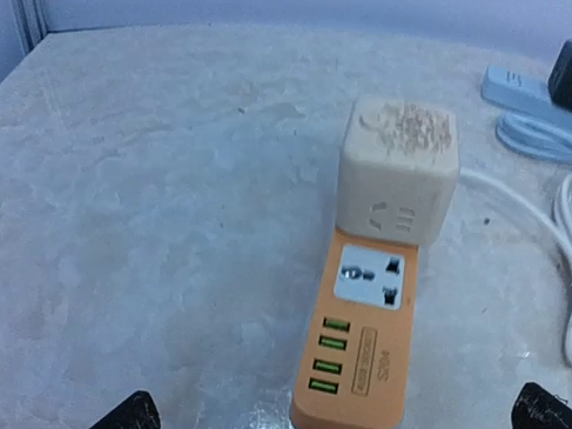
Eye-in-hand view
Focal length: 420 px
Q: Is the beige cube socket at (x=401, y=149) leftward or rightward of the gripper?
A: It's right for the beige cube socket at (x=401, y=149).
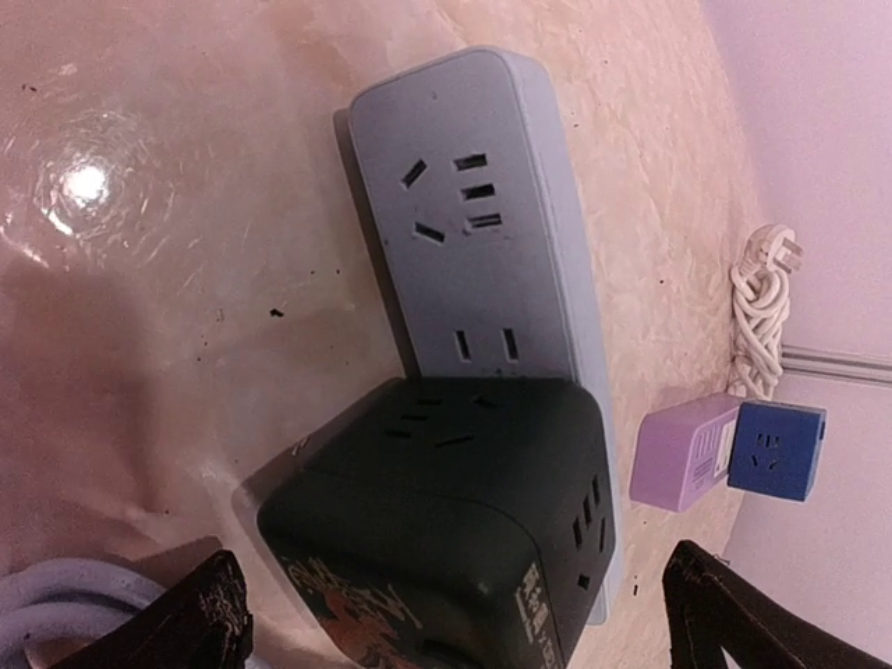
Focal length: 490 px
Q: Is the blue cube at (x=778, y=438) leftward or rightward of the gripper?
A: It's right for the blue cube at (x=778, y=438).
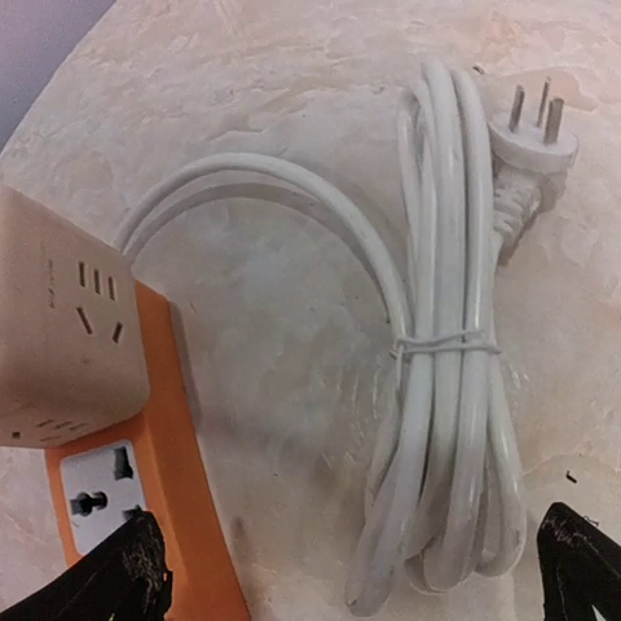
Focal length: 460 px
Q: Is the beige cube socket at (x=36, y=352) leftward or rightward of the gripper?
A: It's left for the beige cube socket at (x=36, y=352).
